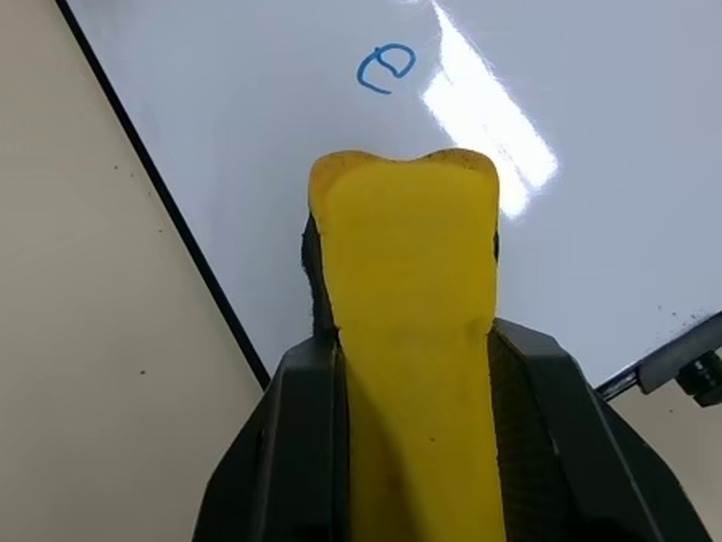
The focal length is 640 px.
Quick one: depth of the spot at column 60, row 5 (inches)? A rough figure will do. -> Roughly 11 in.
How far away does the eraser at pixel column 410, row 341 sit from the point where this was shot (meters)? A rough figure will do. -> Estimated at 0.09 m.
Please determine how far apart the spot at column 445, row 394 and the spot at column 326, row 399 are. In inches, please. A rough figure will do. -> Best guess: 1 in.
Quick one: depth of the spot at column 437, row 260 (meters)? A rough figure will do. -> Its depth is about 0.10 m.
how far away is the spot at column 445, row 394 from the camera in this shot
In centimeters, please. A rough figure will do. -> Looks like 9 cm.
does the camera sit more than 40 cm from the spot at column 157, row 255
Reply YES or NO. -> NO.
